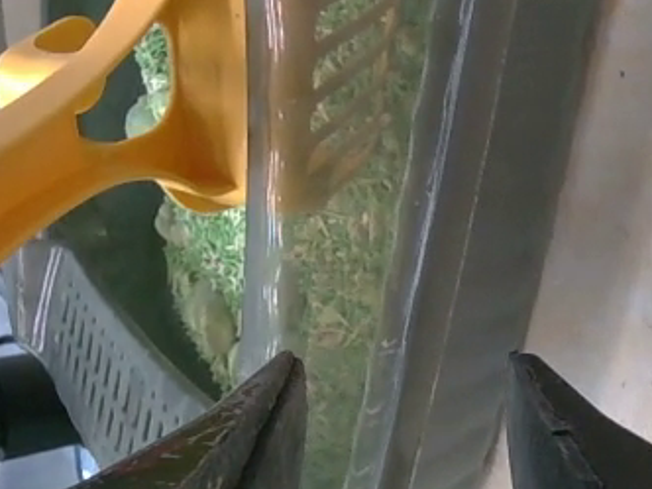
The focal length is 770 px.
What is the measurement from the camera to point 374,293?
16.5 cm

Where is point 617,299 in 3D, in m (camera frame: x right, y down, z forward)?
(0.076, 0.014, 0.193)

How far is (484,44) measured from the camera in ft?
0.493

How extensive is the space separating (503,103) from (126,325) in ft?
0.620

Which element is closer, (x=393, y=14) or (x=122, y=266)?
(x=393, y=14)

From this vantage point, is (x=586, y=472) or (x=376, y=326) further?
(x=376, y=326)

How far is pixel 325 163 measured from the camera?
153 millimetres

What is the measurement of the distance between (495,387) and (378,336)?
61 mm

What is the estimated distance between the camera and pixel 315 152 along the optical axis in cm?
15.1

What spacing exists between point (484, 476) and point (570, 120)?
11.3 centimetres

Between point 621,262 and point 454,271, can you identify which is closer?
point 454,271

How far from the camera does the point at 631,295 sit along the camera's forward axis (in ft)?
0.623

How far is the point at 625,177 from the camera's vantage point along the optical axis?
7.41 inches

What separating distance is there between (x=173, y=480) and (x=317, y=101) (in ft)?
0.268

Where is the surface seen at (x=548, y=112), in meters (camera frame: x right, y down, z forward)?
(0.054, -0.032, 0.181)

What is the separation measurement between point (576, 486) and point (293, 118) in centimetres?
9.0

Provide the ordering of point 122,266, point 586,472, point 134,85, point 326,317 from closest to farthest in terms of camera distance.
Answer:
point 586,472 → point 326,317 → point 134,85 → point 122,266

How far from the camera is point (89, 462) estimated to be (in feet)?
1.616

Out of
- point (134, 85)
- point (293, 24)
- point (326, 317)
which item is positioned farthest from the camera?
point (134, 85)

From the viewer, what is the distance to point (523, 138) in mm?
178

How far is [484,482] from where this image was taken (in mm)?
236

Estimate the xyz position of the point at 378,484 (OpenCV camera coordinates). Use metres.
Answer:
(0.012, 0.056, 0.179)
